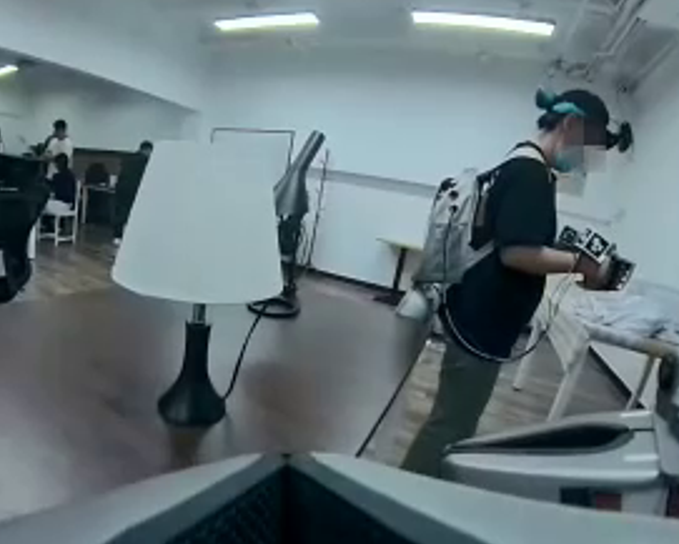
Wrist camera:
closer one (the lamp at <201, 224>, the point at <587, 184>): The lamp at <201, 224>.
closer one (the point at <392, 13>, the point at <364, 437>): The point at <364, 437>.
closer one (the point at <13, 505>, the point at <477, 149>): The point at <13, 505>.
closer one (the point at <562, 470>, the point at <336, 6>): The point at <562, 470>.
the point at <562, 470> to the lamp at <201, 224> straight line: 1.2 feet.
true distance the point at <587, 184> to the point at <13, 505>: 15.5 feet.
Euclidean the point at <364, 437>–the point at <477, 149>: 13.0 feet.
